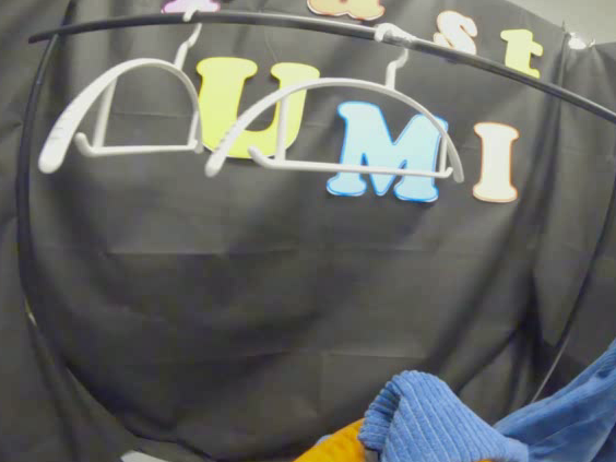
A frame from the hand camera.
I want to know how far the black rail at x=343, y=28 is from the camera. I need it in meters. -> 0.353m
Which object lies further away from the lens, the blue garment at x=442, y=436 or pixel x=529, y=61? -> Pixel x=529, y=61
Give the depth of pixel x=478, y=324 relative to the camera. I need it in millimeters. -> 1136mm
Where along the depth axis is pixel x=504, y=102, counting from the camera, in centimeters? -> 105.3cm
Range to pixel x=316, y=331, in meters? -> 1.033m
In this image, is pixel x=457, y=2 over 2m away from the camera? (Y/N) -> N
